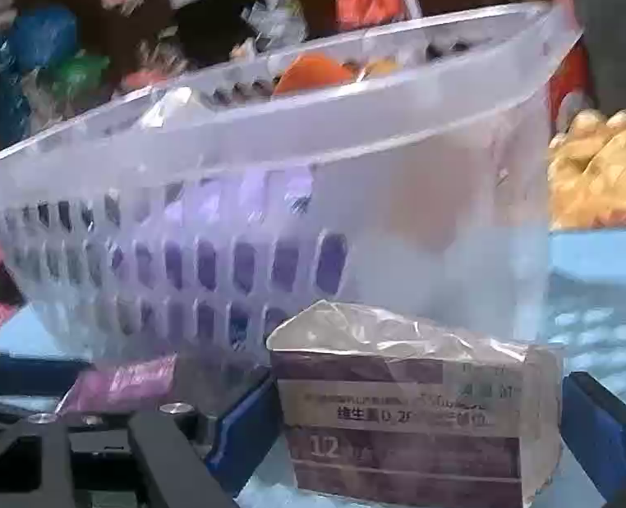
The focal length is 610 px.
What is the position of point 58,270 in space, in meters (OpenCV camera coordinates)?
(-0.110, 0.007, 0.249)

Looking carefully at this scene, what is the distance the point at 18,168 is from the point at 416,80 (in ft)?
0.535

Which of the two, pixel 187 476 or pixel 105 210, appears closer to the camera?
pixel 187 476

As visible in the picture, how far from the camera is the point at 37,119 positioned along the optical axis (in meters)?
2.910

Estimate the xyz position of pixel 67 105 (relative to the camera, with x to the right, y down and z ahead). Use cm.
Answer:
(-126.6, -72.8, 288.2)

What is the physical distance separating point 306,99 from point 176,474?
0.332 ft

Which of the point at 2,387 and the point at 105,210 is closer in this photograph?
the point at 105,210

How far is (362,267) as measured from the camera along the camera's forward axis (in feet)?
0.586

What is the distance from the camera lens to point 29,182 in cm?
21.7

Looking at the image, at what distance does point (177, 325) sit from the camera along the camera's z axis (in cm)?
22.5

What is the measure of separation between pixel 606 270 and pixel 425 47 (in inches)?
5.70

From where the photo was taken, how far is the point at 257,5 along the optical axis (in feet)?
9.002

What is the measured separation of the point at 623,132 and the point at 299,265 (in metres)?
1.037

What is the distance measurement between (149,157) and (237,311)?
6.0cm

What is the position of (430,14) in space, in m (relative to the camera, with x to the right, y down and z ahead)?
(0.435, -0.941, 2.246)

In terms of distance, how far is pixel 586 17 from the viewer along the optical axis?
221.1 cm

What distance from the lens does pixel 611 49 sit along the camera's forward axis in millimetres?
2220

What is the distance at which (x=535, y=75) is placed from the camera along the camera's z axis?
167 millimetres

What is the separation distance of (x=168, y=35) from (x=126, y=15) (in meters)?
0.269

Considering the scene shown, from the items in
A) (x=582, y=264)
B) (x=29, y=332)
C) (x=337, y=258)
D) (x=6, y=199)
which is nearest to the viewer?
(x=337, y=258)

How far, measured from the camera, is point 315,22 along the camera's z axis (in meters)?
2.480

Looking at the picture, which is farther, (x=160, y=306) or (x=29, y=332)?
(x=29, y=332)

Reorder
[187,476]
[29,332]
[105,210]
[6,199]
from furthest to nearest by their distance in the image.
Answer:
[29,332], [6,199], [105,210], [187,476]
